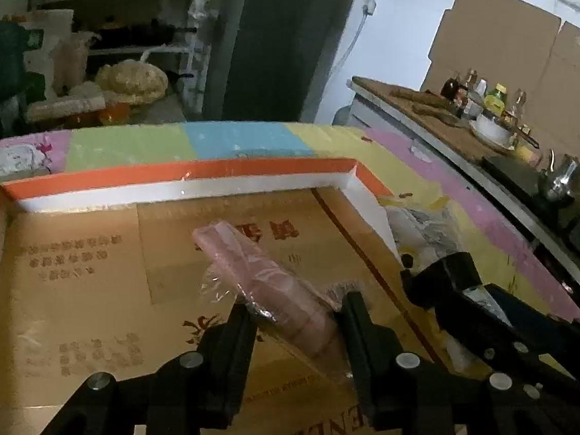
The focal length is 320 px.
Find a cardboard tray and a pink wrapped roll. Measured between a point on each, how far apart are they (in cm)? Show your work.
Cardboard tray: pixel (64, 271), depth ≈ 14.4 cm
Pink wrapped roll: pixel (269, 287), depth ≈ 10.6 cm
Gap in the image plane ≈ 12.9 cm
Depth gap = 14.4 − 10.6 = 3.8 cm
Straight-line distance = √(gap in the image plane² + depth gap²) = √(12.9² + 3.8²) = 13.4 cm
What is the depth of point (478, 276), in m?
0.14
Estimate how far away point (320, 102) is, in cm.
213.6
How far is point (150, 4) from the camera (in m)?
1.41
